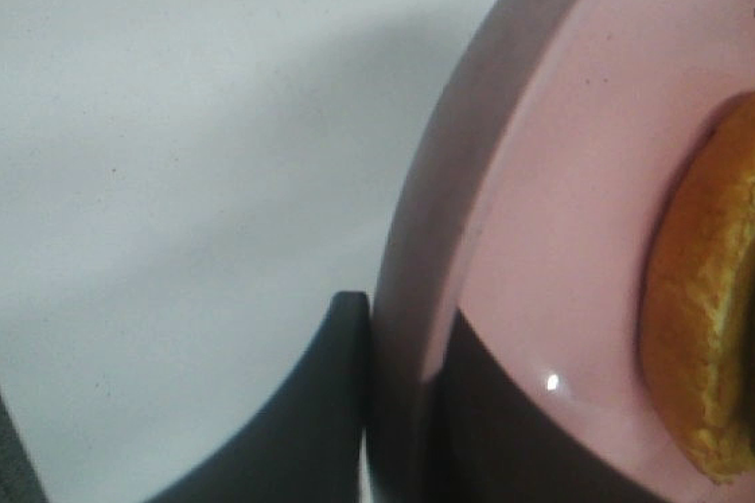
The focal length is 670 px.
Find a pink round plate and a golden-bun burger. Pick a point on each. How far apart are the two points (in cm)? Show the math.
Pink round plate: at (664, 6), depth ~ 13.5 cm
Golden-bun burger: at (727, 315), depth ~ 14.1 cm
Offset across the image ~ 6.5 cm
Depth offset = 14.1 - 13.5 = 0.6 cm
Total distance = sqrt(offset across the image**2 + depth offset**2) = sqrt(6.5**2 + 0.6**2) = 6.5 cm
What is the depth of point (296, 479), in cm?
6.4
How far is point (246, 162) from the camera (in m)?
0.270
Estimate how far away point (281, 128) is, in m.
0.277
